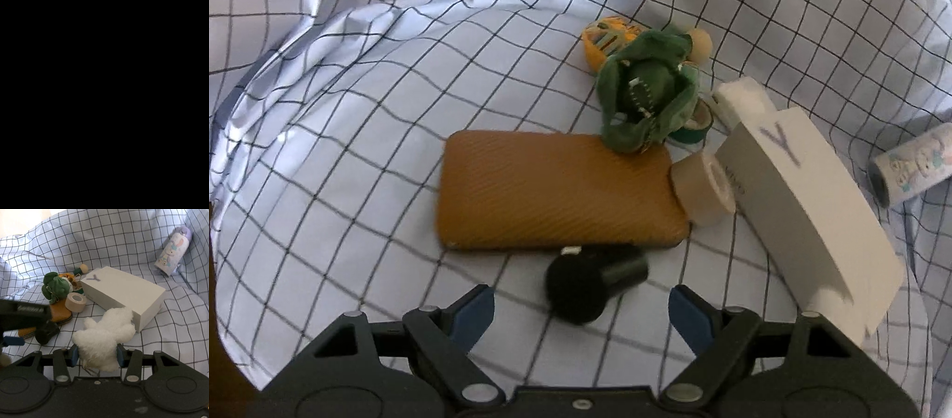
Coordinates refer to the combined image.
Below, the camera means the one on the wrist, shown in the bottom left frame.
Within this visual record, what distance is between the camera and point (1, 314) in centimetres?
8.7

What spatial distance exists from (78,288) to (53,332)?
15.0cm

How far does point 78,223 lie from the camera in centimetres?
31.3

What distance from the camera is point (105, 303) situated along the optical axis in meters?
0.245

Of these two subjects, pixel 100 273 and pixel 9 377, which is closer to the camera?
pixel 9 377

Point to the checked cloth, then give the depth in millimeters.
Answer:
[183,331], 190 millimeters

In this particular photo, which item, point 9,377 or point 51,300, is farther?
point 51,300

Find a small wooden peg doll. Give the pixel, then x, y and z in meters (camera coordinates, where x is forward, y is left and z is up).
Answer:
(81, 269), at (0.396, 0.078, 0.155)

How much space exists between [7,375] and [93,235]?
0.420 metres

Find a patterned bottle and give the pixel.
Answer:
(173, 252)

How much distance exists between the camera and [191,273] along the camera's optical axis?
0.273 metres

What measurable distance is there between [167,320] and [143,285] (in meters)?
0.084

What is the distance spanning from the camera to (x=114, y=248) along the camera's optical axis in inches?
14.48

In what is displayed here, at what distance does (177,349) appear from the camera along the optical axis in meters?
0.169

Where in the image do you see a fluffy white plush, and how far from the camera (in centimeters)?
(104, 335), 12.2 centimeters

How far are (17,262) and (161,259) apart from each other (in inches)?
20.12

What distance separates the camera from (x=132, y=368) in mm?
66

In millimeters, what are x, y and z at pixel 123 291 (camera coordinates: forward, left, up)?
(222, -36, 42)

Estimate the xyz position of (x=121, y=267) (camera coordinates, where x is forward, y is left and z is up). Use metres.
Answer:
(0.401, -0.061, 0.163)

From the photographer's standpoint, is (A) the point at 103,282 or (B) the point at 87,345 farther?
(A) the point at 103,282

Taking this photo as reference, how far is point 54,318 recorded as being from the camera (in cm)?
24.7
